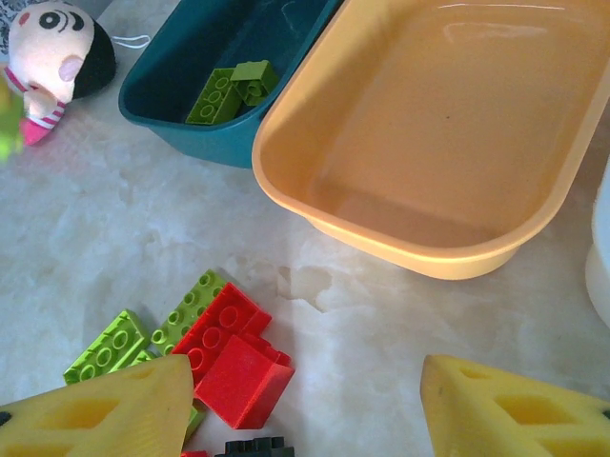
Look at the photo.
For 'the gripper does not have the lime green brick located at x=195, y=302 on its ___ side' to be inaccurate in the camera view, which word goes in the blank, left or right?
left
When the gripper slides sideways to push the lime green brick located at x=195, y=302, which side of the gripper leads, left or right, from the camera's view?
left
